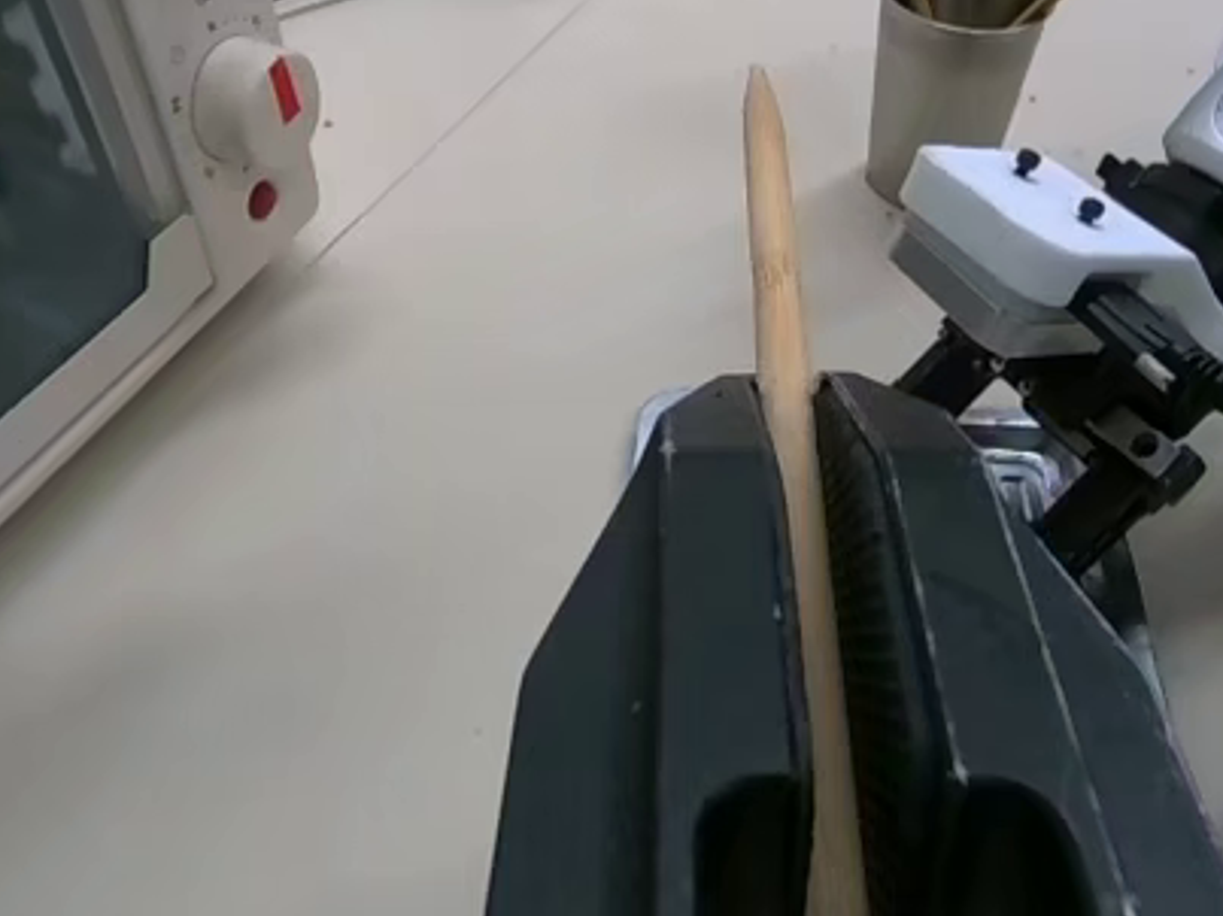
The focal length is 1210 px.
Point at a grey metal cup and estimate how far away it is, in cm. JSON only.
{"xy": [951, 74], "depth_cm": 41.2}
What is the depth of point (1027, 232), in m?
0.246
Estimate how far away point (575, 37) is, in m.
0.541
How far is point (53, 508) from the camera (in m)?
0.337
